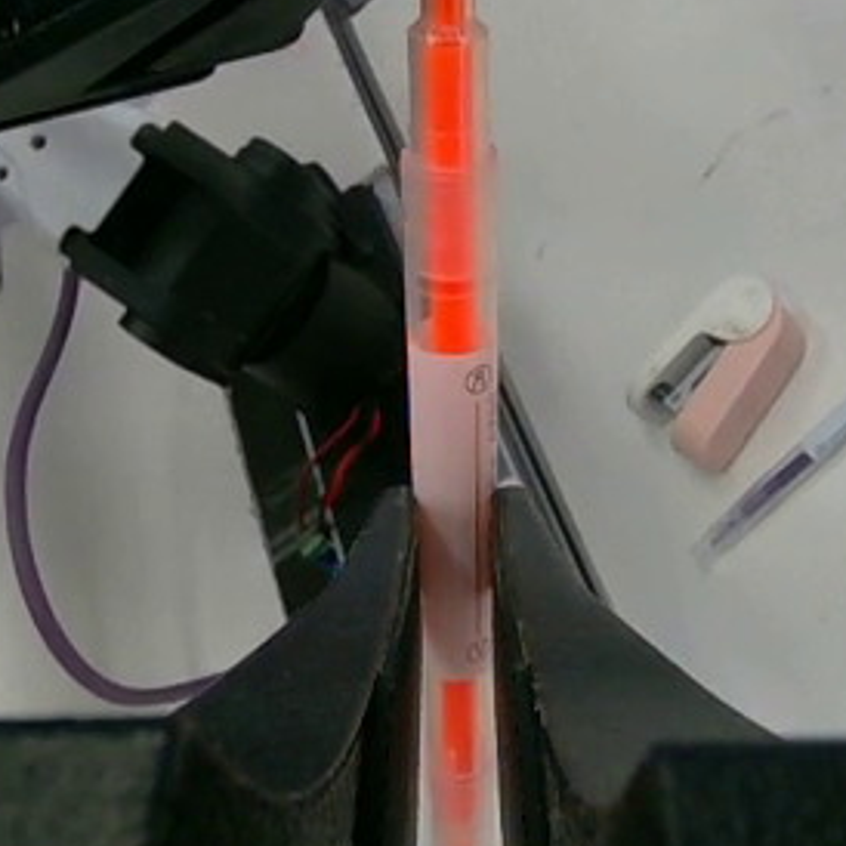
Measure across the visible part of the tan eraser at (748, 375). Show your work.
Physical size ≈ 6.0 cm
Edge pixels: (692, 459), (789, 316)
Size in pixels = √((789 − 692)² + (459 − 316)²) = 173 px
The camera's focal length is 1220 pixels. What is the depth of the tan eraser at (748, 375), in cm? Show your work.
Distance from the camera = focal length × physical size ÷ size in pixels = 1220 × 6.0 ÷ 173 = 42.3 cm
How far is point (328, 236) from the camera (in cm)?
47.6
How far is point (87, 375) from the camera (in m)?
0.677
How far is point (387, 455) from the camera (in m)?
0.504
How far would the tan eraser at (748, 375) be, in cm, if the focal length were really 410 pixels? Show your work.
Distance from the camera = focal length × physical size ÷ size in pixels = 410 × 6.0 ÷ 173 = 14.2 cm
